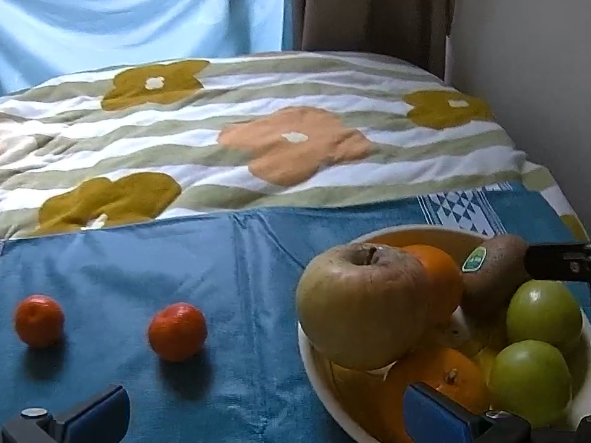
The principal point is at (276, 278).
1. What translation vector, in cm, points from the camera to the large apple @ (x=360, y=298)? Axes: x forward, y left, z up.
(21.9, -4.6, -0.6)
